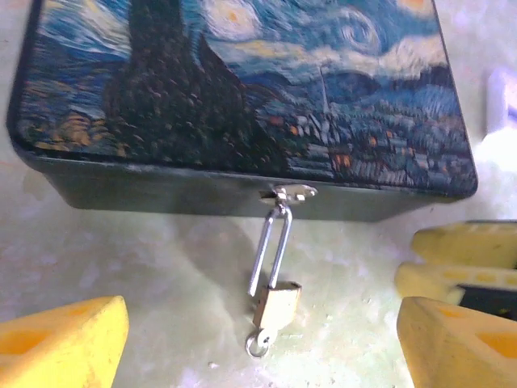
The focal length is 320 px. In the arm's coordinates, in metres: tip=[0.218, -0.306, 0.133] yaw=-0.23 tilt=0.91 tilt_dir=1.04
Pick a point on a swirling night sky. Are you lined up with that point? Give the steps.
Swirling night sky: pixel (323, 31)
Going straight down, the gripper lands at: (196, 299)
Gap right in the picture ≈ 0.047 m
Gap up in the picture ≈ 0.148 m
Picture right, in the arm's axes = (cos(yaw), sin(yaw)) = (cos(-0.23), sin(-0.23)) = (0.974, -0.228)
Picture up, in the arm's axes = (-sin(yaw), cos(yaw)) = (0.228, 0.974)
Move = gap right * picture right + gap up * picture up = 0.047 * (0.974, -0.228) + 0.148 * (0.228, 0.974) = (0.080, 0.133) m
New position = tip + move = (0.218, -0.306) + (0.080, 0.133) = (0.298, -0.173) m
Distance to move = sqrt(0.080^2 + 0.133^2) = 0.155 m
Lined up (within 0.02 m)? 0.155 >= 0.02, so no
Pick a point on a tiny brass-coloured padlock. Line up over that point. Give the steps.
Tiny brass-coloured padlock: pixel (275, 304)
Going straight down, the gripper lands at: (196, 299)
Gap right in the picture ≈ 0.045 m
Gap up in the picture ≈ -0.003 m
Picture right, in the arm's axes = (cos(yaw), sin(yaw)) = (cos(-0.23), sin(-0.23)) = (0.974, -0.228)
Picture up, in the arm's axes = (-sin(yaw), cos(yaw)) = (0.228, 0.974)
Move = gap right * picture right + gap up * picture up = 0.045 * (0.974, -0.228) + (-0.003) * (0.228, 0.974) = (0.043, -0.013) m
New position = tip + move = (0.218, -0.306) + (0.043, -0.013) = (0.261, -0.319) m
Distance to move = sqrt(0.043^2 + (-0.013)^2) = 0.045 m
Lined up already (within 0.02 m)? 0.045 >= 0.02, so no
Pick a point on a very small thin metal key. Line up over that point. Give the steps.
Very small thin metal key: pixel (258, 346)
Going straight down, the gripper lands at: (196, 299)
Gap right in the picture ≈ 0.043 m
Gap up in the picture ≈ -0.029 m
Picture right, in the arm's axes = (cos(yaw), sin(yaw)) = (cos(-0.23), sin(-0.23)) = (0.974, -0.228)
Picture up, in the arm's axes = (-sin(yaw), cos(yaw)) = (0.228, 0.974)
Move = gap right * picture right + gap up * picture up = 0.043 * (0.974, -0.228) + (-0.029) * (0.228, 0.974) = (0.035, -0.038) m
New position = tip + move = (0.218, -0.306) + (0.035, -0.038) = (0.253, -0.344) m
Distance to move = sqrt(0.035^2 + (-0.038)^2) = 0.052 m
Lined up already (within 0.02 m)? 0.052 >= 0.02, so no
